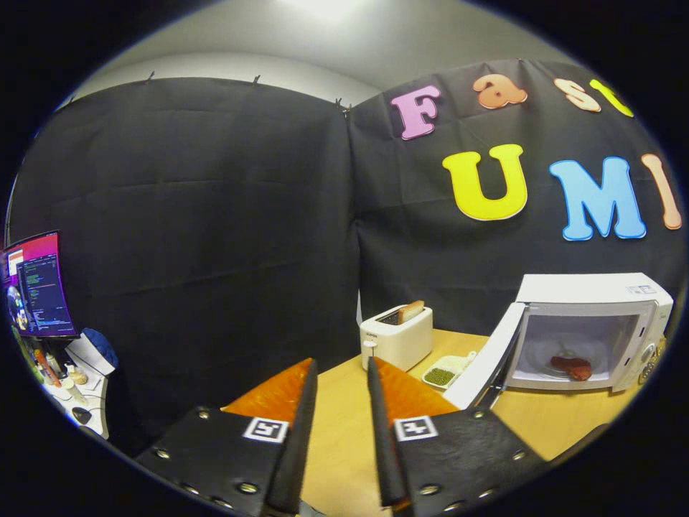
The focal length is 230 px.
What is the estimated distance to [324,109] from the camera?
0.98 m

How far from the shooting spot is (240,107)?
2.367ft

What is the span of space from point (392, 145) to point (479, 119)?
1.402ft

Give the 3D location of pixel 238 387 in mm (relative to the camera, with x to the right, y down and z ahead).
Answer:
(-408, 560, 703)

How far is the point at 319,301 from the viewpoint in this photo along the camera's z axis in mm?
937

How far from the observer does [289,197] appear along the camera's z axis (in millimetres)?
874

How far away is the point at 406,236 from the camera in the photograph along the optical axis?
36.33 inches

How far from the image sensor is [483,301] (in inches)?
27.80

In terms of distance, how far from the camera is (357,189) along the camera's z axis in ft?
3.55

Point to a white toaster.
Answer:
(397,336)

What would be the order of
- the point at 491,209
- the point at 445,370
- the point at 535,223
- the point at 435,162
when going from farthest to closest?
the point at 435,162 > the point at 491,209 > the point at 535,223 > the point at 445,370

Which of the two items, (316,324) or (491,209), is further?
(316,324)

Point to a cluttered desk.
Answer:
(87, 402)

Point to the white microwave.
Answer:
(596, 290)

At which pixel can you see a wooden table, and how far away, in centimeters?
(338, 431), 32.0 centimeters

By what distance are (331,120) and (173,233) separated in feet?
3.10

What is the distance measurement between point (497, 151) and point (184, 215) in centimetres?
111.0

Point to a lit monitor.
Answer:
(38, 285)

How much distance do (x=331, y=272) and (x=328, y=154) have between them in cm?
61.5

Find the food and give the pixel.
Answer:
[572, 367]

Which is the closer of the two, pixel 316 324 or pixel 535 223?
pixel 535 223

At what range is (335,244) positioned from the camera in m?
0.99

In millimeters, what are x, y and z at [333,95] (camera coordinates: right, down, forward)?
(-68, -1138, 1096)
